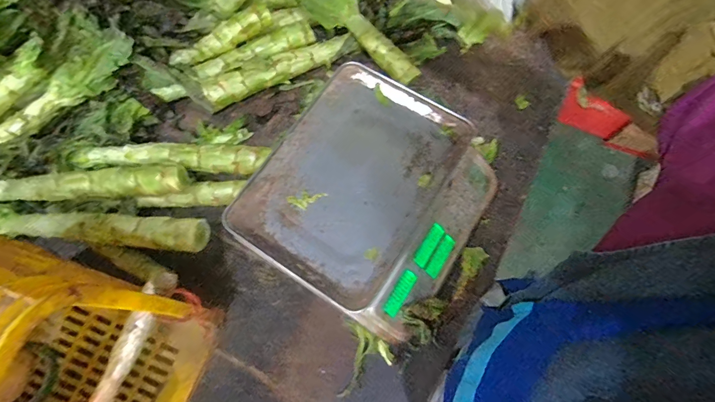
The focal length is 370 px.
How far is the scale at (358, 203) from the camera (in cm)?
58.1
